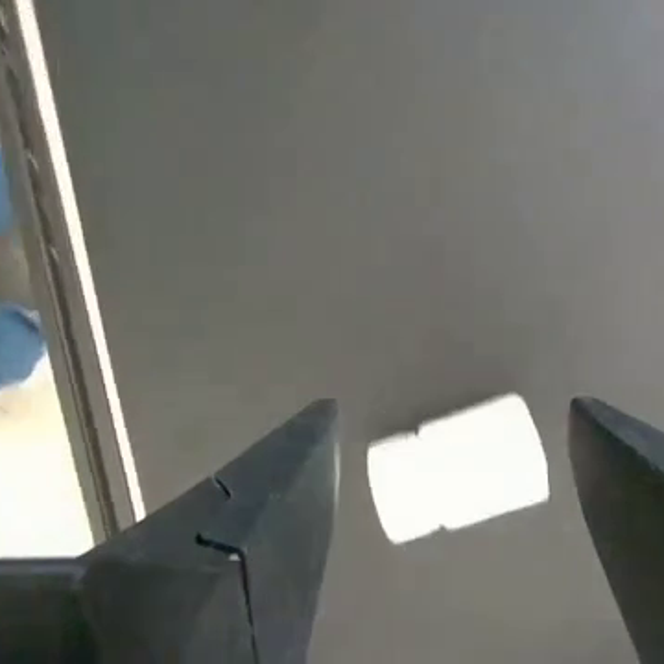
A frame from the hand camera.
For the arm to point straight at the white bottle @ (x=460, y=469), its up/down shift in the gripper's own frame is 7 centimeters down.
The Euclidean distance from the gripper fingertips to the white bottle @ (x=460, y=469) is 11 centimeters.
